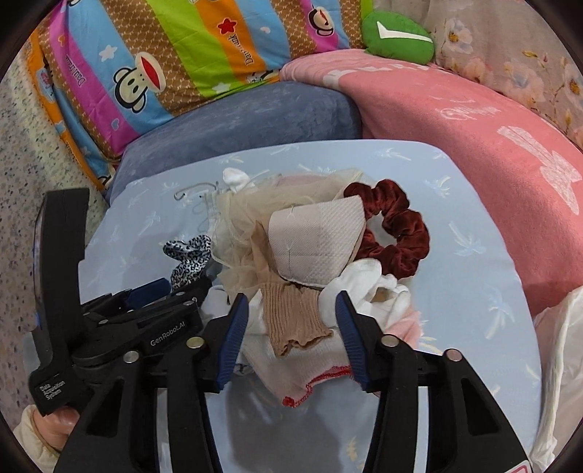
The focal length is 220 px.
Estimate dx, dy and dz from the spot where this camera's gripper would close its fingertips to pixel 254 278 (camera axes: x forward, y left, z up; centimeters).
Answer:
(2.1, 2.7, 1.4)

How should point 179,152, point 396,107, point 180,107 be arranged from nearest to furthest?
point 396,107 < point 179,152 < point 180,107

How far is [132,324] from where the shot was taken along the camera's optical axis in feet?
0.30

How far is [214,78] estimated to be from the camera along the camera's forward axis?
24.23 inches

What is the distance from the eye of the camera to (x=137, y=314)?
0.10 metres

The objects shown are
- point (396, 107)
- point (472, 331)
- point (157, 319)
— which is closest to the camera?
point (157, 319)

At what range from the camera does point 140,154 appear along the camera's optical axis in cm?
50.0

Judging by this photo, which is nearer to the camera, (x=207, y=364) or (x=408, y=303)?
(x=207, y=364)

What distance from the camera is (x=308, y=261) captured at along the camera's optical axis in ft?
0.47

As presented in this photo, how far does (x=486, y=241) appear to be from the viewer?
182mm

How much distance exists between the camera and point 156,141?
0.53 m

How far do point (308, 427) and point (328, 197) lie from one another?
17.3 cm

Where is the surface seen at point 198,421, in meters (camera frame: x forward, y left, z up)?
(0.042, 0.025, -0.047)

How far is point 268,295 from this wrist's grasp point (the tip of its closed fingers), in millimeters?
21

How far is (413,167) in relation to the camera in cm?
26.9

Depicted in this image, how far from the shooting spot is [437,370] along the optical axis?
6.2cm

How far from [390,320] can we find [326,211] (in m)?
0.08

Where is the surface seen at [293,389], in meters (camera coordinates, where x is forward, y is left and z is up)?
(0.110, 0.000, -0.082)

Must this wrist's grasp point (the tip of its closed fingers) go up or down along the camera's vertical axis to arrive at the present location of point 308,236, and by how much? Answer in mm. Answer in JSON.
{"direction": "up", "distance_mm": 42}

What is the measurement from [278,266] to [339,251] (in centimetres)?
4.2

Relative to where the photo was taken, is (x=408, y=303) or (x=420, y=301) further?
(x=420, y=301)

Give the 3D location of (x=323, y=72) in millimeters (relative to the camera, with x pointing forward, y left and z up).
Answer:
(560, -97, 551)

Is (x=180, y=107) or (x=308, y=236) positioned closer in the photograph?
(x=308, y=236)

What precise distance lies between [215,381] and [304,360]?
0.07 meters

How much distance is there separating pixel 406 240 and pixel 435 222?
88mm

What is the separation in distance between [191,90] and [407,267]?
85.6cm

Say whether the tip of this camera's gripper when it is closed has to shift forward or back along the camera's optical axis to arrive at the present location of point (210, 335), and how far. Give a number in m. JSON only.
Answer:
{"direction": "back", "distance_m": 0.046}
